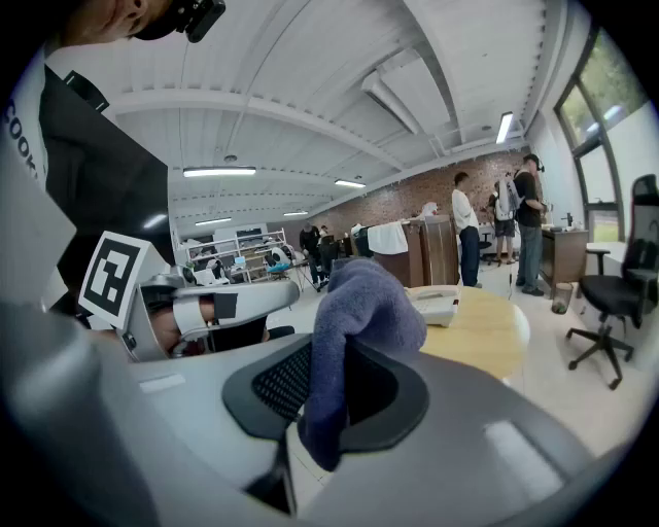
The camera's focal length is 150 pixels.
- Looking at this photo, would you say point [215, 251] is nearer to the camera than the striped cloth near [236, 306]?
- No striped cloth in view, so I can't say.
